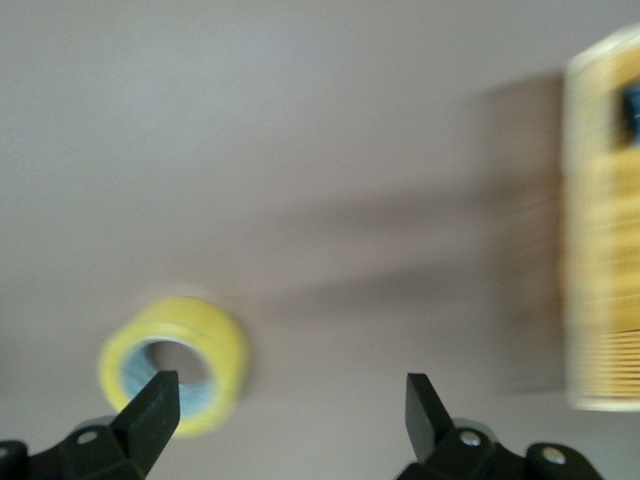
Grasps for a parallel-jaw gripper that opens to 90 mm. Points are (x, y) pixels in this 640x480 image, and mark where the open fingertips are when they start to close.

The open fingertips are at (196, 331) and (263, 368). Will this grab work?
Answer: No

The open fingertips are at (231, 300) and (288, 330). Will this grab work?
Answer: No

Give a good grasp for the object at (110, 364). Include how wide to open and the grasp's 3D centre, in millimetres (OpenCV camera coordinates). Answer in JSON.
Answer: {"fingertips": [[116, 317], [162, 345]], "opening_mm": 48, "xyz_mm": [-164, 81, 344]}

